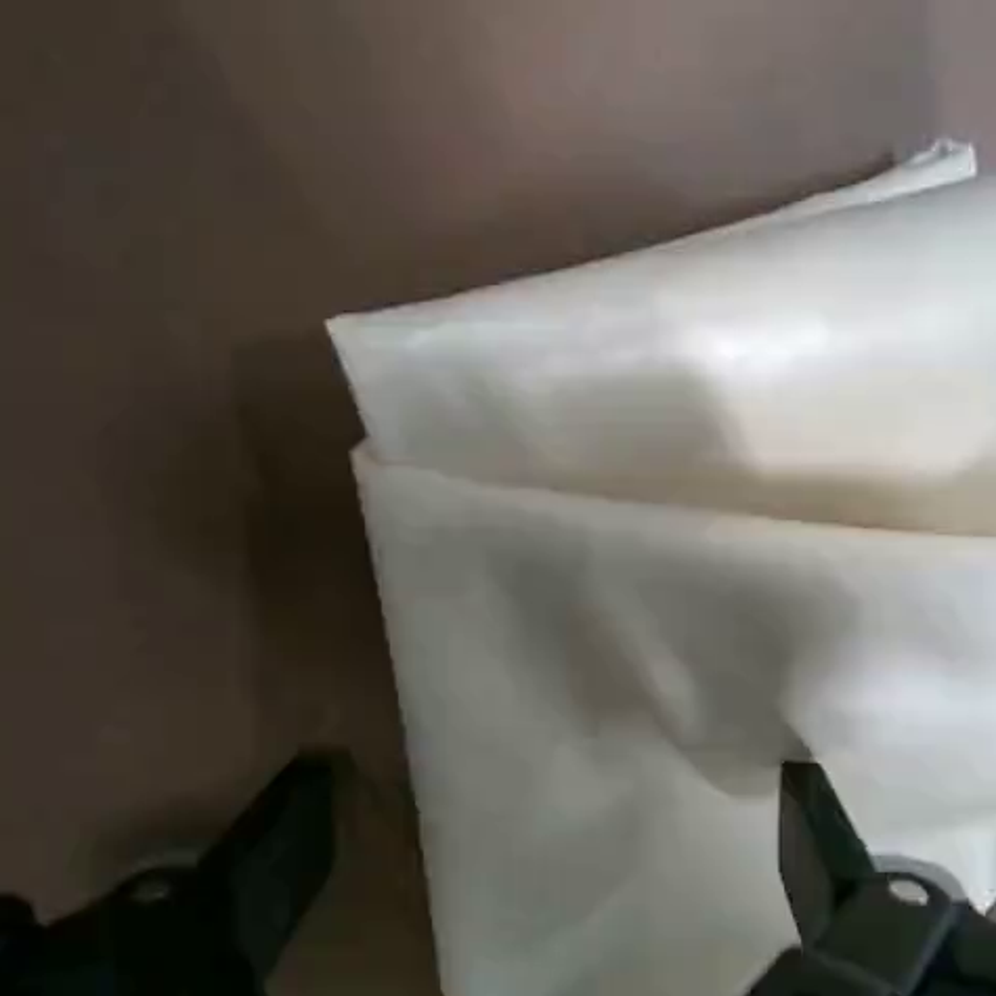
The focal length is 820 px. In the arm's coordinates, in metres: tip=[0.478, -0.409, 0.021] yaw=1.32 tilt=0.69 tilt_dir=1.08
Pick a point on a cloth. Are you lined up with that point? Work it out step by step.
Cloth: at (621, 460)
Going straight down, the gripper lands at: (560, 778)
Error right in the picture ≈ 0.008 m
Error up in the picture ≈ 0.063 m
Picture right, in the arm's axes = (cos(yaw), sin(yaw)) = (cos(1.32), sin(1.32)) = (0.248, 0.969)
Picture up, in the arm's axes = (-sin(yaw), cos(yaw)) = (-0.969, 0.248)
Move = error right × picture right + error up × picture up = 0.008 × (0.248, 0.969) + 0.063 × (-0.969, 0.248) = (-0.059, 0.023) m
New position = tip + move = (0.478, -0.409) + (-0.059, 0.023) = (0.419, -0.386) m
Length of the move = √((-0.059)² + 0.023²) = 0.063 m
Lined up (within 0.02 m)? 0.063 ≥ 0.02, so no
